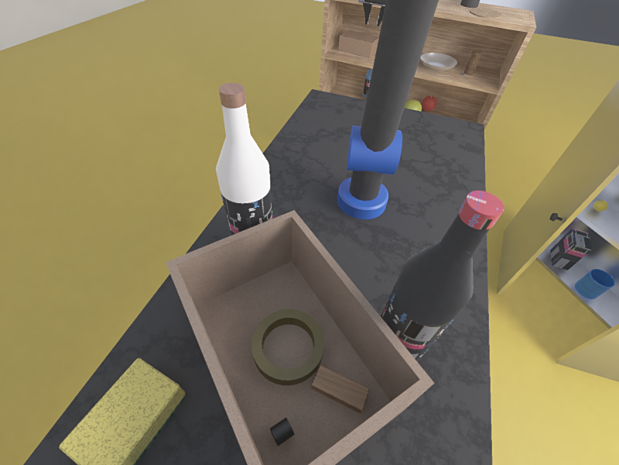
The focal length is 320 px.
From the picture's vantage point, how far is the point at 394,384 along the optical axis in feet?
1.329

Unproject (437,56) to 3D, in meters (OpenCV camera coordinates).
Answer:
(0.519, -0.710, 1.299)

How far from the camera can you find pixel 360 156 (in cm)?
56.5

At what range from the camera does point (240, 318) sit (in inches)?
20.01

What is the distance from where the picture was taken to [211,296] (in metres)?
0.523

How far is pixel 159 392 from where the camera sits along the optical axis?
40.0 cm

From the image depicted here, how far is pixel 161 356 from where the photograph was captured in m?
0.467

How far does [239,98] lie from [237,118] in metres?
0.025

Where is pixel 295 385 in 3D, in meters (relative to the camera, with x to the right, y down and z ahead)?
(-0.019, 0.213, 0.447)

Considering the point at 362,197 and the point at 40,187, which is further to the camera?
the point at 40,187

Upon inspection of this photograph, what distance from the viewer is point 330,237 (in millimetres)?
630

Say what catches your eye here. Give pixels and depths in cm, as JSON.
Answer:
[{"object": "cap", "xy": [282, 431], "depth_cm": 39.1}, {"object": "bottle", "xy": [241, 167], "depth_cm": 43.2}, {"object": "sponge", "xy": [124, 418], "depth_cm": 38.0}]

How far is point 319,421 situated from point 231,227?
1.014ft

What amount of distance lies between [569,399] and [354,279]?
1048mm

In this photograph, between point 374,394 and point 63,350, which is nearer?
point 374,394

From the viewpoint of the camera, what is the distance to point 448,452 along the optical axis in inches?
15.95

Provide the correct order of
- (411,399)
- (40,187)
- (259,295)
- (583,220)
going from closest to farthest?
(411,399)
(259,295)
(583,220)
(40,187)

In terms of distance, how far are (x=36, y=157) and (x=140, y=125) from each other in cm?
57.0
